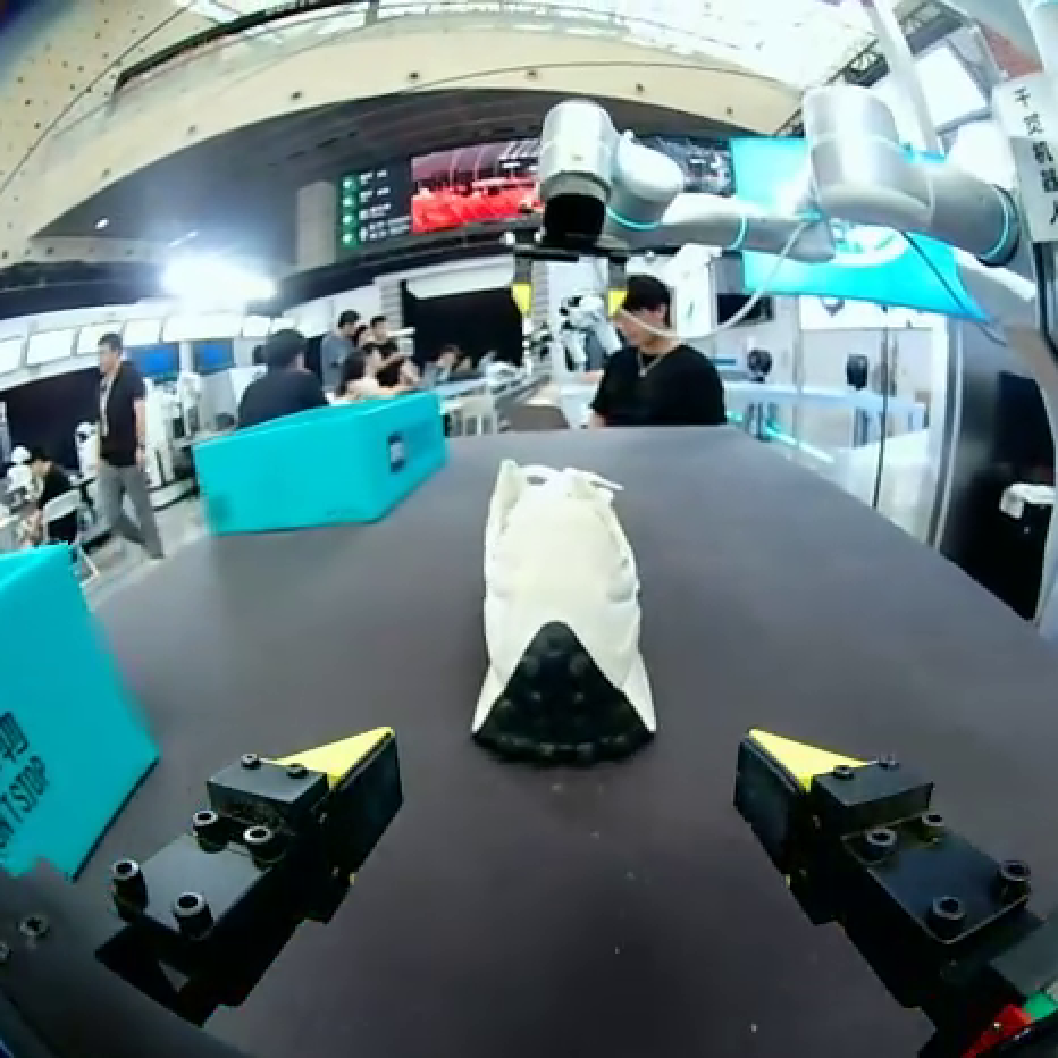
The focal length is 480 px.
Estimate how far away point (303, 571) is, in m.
0.443
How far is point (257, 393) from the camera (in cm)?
168.0
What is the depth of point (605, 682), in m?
0.199
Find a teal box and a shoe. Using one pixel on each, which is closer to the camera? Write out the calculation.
Teal box: pixel (321, 466), depth ≈ 54.1 cm
Shoe: pixel (564, 693), depth ≈ 19.4 cm
Comparison: 19.4 < 54.1
Closer to the camera: shoe
